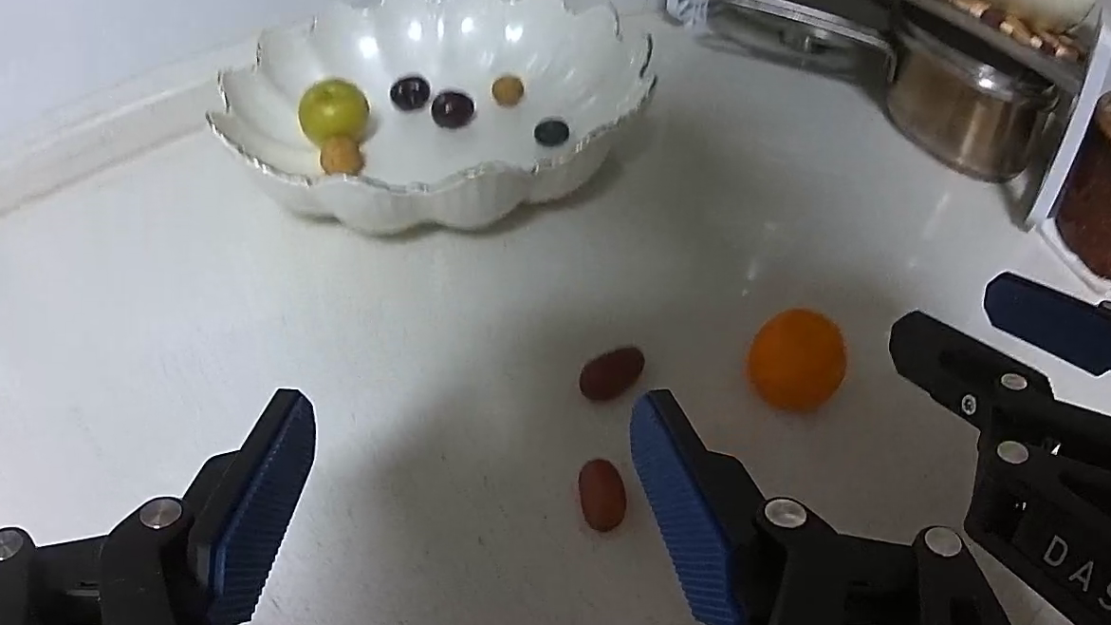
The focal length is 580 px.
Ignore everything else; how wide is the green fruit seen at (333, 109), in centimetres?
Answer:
Roughly 4.7 centimetres.
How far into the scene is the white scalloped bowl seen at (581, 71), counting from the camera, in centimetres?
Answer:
Roughly 40.0 centimetres.
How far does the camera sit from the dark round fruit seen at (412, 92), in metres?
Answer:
Roughly 0.409 metres from the viewpoint.
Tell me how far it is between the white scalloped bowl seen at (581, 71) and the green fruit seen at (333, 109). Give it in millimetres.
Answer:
Roughly 176 millimetres.
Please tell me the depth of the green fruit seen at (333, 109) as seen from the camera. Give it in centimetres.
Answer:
That's 36.2 centimetres.
